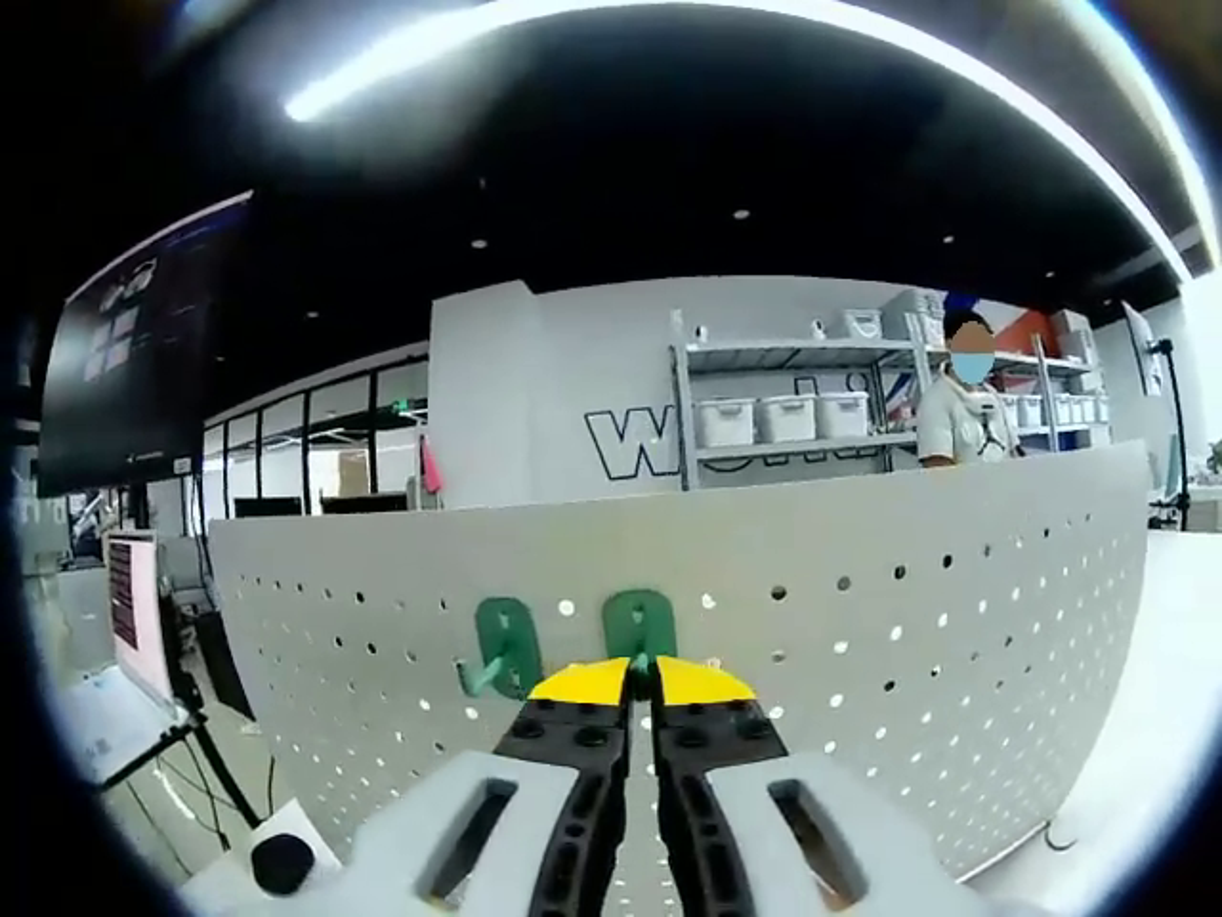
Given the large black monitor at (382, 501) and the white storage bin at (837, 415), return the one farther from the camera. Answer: the large black monitor
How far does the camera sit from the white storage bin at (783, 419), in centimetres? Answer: ~205.7 centimeters
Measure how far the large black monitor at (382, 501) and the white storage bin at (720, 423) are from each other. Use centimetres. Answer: ~266.4 centimeters
